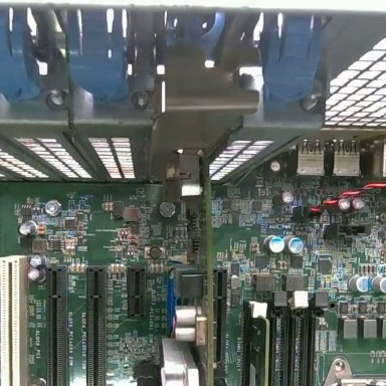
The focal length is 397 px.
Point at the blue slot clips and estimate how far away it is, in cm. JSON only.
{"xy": [93, 50], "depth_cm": 8.0}
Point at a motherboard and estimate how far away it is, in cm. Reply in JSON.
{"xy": [99, 303], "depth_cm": 20.4}
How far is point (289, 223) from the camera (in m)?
0.206
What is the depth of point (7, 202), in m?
0.202
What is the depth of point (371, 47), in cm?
9.7
